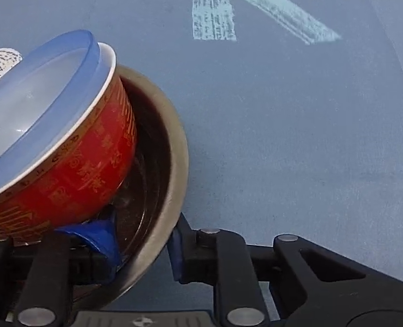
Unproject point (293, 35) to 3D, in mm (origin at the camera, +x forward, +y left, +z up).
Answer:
(255, -73, 96)

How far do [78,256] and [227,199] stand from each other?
0.360ft

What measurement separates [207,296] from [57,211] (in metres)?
0.091

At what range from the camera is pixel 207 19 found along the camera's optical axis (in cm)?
27.2

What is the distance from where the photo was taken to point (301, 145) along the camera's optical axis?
205mm

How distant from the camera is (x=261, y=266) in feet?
0.309

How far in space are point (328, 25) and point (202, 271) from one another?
23.4 cm

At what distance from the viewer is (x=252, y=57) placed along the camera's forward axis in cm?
24.5

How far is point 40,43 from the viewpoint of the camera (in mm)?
278

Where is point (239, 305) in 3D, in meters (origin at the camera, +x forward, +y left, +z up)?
(0.066, -0.008, -0.028)

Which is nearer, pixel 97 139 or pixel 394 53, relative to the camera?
pixel 97 139

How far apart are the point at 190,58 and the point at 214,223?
12.6 centimetres

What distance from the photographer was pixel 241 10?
27.6 centimetres

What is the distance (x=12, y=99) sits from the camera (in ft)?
0.477

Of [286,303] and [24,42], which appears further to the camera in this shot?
[24,42]

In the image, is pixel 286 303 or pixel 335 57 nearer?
pixel 286 303

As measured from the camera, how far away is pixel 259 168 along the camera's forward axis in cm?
19.9

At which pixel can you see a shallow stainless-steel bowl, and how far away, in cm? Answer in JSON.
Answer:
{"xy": [178, 149], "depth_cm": 13.4}
